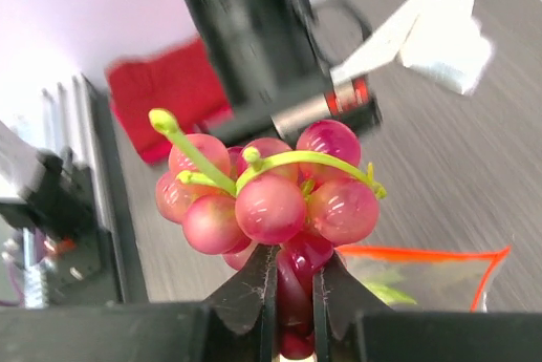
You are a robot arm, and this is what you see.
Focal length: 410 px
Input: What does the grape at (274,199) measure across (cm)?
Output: 1.9 centimetres.
